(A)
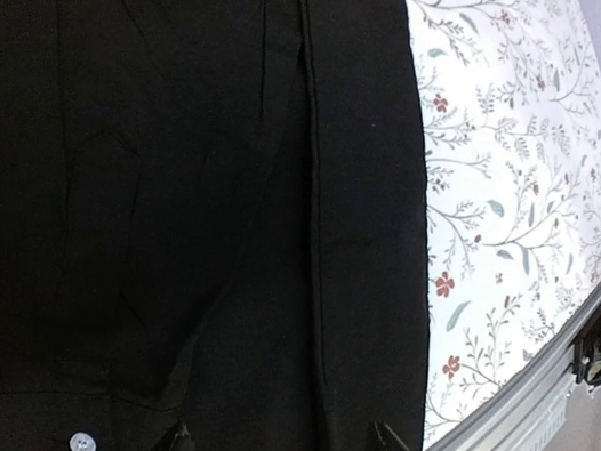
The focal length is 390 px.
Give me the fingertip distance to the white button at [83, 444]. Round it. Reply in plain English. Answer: Distance from the fingertips to the white button at [83, 444]: 10 cm.
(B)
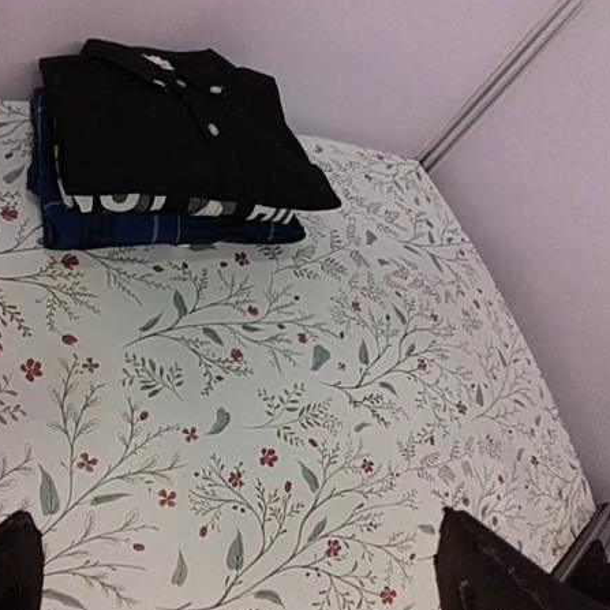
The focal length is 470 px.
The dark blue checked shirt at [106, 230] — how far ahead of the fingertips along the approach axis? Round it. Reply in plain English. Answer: Counting only the direction the gripper points, the dark blue checked shirt at [106, 230] is ahead of the jaw tips by 31 cm.
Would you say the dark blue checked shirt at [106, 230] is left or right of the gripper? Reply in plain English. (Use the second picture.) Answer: To reach the dark blue checked shirt at [106, 230], the hand has to go left.
